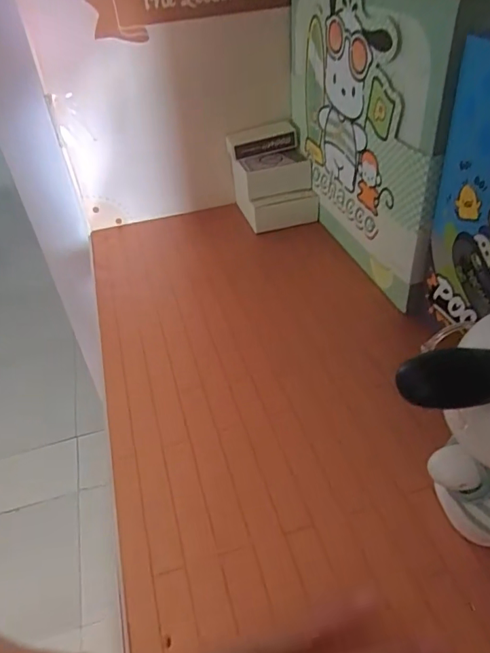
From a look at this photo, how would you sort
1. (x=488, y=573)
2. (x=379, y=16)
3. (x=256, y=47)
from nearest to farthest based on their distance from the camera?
1. (x=488, y=573)
2. (x=379, y=16)
3. (x=256, y=47)

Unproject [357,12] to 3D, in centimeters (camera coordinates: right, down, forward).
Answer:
(10.1, -28.1, 43.8)

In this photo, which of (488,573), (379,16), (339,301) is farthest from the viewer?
(339,301)

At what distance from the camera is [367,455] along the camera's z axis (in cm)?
36.9

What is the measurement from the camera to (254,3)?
590mm

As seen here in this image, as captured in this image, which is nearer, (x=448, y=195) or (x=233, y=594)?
(x=233, y=594)

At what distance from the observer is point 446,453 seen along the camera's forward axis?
289mm

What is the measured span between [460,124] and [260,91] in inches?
20.90

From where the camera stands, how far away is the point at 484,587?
0.29m

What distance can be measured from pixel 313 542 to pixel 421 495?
0.08 m

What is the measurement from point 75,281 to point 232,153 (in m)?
0.44

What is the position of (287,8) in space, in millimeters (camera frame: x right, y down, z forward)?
(53, -396, 608)

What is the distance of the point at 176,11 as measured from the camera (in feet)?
1.88

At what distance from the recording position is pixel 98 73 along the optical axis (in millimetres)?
686

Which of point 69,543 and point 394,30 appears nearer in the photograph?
point 394,30

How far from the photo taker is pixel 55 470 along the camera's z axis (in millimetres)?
2037

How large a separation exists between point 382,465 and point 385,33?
344 mm

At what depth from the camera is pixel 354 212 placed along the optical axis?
21.12 inches

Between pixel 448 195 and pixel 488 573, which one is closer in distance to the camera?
pixel 488 573

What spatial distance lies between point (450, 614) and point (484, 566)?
0.134 feet

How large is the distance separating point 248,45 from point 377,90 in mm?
328

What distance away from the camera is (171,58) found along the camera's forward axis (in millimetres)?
655

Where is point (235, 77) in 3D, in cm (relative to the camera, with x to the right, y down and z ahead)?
(-1.4, -38.4, 75.4)
